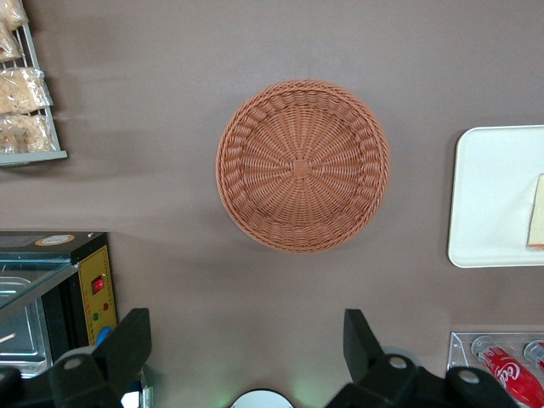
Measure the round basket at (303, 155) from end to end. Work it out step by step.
True span ≈ 29.0 cm
Edge pixels: (302, 80), (302, 252)
Apparent span = 252 − 80 = 172 px
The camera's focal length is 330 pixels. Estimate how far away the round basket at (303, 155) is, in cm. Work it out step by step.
Depth = focal length × true span / apparent span = 330 × 29.0 / 172 = 55.6 cm
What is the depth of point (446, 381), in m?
0.098
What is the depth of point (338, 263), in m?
0.650
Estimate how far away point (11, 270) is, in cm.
54.4
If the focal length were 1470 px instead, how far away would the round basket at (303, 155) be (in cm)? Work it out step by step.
Depth = focal length × true span / apparent span = 1470 × 29.0 / 172 = 247.8 cm
